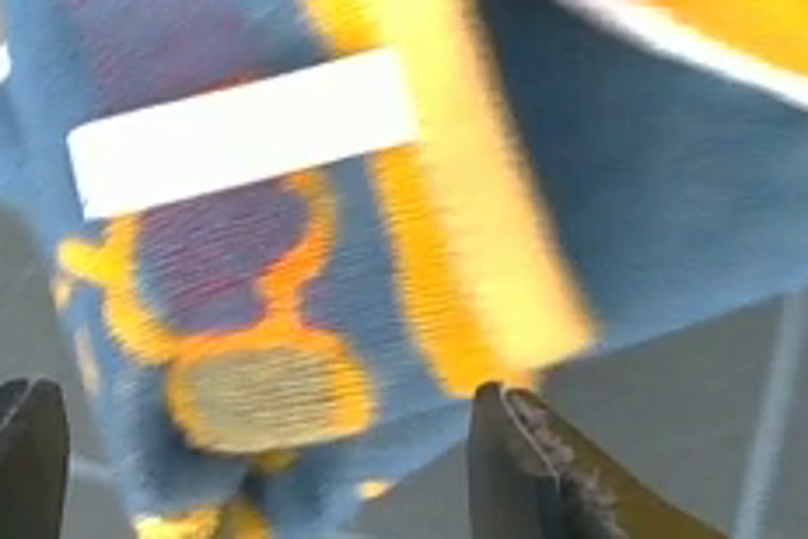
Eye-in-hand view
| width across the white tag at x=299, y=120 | 1.5 centimetres. |
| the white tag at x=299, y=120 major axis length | 5.7 centimetres. |
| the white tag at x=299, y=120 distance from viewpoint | 21.7 centimetres. |
